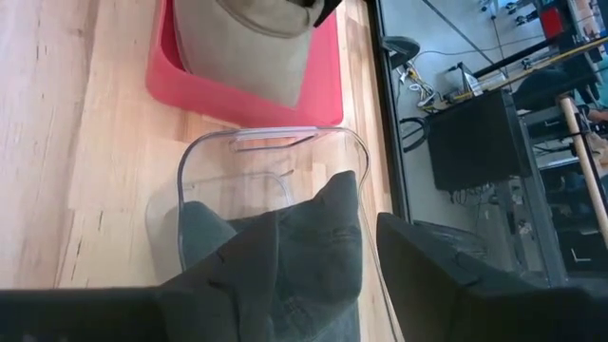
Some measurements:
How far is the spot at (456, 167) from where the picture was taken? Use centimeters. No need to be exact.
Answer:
Close to 210 cm.
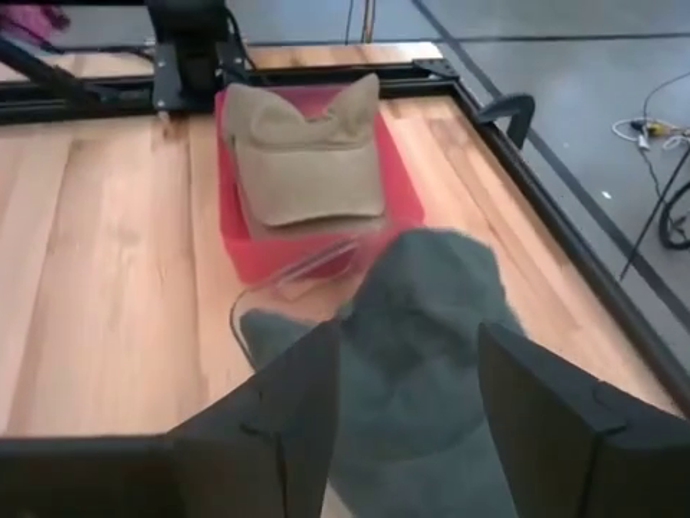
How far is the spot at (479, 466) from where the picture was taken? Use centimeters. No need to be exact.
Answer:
Close to 25 cm.
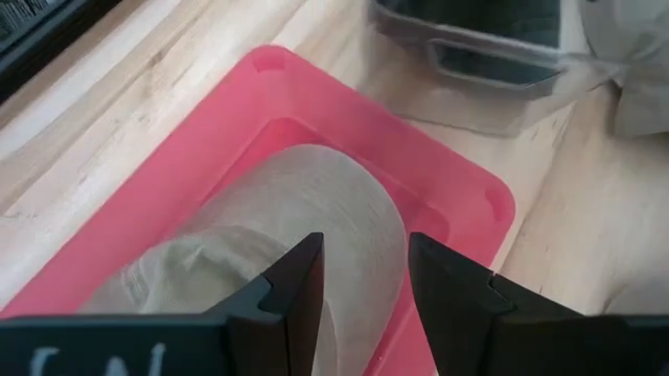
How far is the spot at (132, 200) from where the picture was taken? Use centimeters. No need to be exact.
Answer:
Close to 23 cm.
